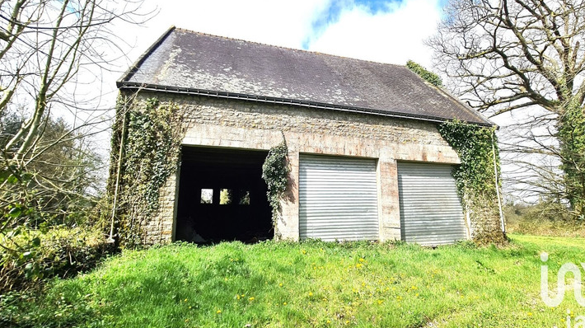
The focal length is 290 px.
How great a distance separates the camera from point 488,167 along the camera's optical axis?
10014 millimetres

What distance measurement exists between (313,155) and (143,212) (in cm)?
482

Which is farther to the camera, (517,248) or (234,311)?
(517,248)

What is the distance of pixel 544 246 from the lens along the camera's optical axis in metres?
9.39

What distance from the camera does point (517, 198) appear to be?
1599cm

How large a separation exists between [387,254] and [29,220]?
687cm

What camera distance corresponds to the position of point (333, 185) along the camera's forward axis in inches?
345

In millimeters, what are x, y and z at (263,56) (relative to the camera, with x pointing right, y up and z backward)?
(-1156, 4255, -11405)

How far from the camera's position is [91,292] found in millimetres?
4360

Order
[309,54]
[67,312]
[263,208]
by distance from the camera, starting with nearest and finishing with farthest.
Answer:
[67,312] < [309,54] < [263,208]

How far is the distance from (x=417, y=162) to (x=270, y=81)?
221 inches

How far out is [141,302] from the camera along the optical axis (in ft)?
13.1

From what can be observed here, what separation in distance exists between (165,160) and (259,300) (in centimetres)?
489

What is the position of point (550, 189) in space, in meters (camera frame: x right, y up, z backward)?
(13.17, -1.27, -14.56)

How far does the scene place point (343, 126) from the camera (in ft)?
29.6

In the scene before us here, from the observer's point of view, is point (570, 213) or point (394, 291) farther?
point (570, 213)

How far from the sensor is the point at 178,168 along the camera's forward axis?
7736mm

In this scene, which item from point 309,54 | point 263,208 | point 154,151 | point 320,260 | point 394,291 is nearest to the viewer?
point 394,291

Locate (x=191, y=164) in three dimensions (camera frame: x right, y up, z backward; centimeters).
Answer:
(-409, -1, -1178)

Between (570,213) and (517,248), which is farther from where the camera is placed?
(570,213)

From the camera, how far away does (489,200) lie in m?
9.84

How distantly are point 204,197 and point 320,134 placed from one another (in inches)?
670

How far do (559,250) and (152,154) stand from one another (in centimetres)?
1186
